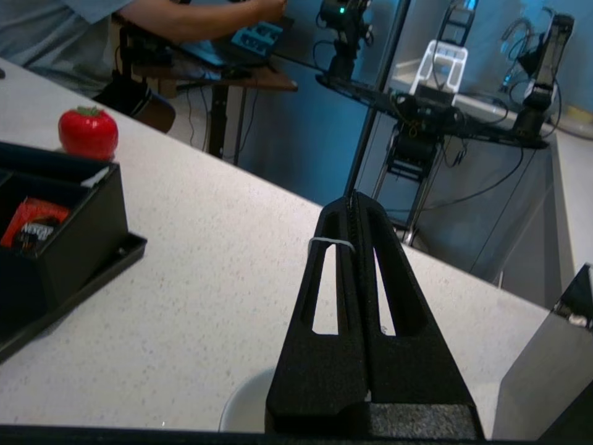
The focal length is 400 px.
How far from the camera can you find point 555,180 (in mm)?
974

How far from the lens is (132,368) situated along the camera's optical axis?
1.035 ft

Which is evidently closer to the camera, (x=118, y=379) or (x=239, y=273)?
(x=118, y=379)

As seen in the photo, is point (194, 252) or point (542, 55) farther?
point (542, 55)

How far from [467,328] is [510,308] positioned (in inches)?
3.42

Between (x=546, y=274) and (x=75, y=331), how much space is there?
0.771 metres

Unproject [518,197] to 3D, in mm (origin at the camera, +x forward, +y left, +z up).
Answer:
(1421, -821, 92)

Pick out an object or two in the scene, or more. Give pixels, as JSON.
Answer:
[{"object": "string", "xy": [329, 240]}]

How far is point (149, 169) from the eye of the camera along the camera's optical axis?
0.600 metres

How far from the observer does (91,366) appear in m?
0.312

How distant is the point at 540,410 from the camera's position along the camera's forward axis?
25.1 centimetres

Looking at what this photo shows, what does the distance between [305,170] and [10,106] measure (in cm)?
124.5

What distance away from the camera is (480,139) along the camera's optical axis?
4.105 feet

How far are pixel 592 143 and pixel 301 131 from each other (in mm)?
1093

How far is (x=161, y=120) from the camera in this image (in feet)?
4.877

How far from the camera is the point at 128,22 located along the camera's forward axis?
1.230 meters

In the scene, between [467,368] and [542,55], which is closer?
[467,368]

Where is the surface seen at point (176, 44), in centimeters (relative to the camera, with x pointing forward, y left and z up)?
(137.3, 40.2, 60.0)
